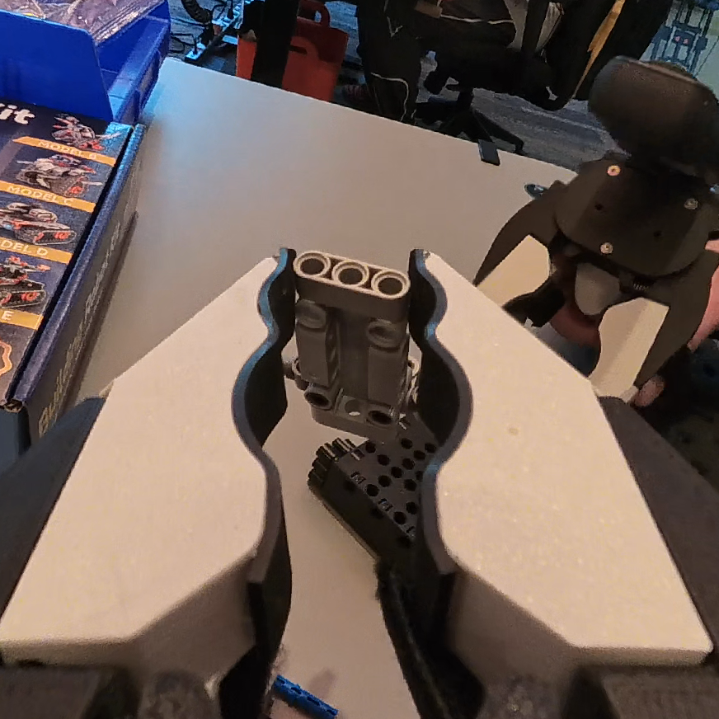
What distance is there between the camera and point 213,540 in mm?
74

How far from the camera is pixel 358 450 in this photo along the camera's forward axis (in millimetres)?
292

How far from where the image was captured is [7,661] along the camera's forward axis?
0.208 ft

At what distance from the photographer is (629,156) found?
0.32 meters

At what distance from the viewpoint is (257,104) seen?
1.911ft

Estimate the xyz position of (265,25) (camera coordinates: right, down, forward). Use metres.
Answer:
(-0.235, -0.830, 1.598)

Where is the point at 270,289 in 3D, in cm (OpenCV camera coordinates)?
(-1.6, -1.4, 12.0)

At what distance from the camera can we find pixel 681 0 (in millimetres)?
3640

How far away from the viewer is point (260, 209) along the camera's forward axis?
457 millimetres

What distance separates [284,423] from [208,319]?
21.7 cm

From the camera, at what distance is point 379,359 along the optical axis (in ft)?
0.47

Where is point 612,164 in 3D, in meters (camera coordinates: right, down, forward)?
(0.125, -0.099, 0.328)

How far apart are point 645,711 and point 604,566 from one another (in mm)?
15

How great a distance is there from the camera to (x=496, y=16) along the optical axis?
187.0cm
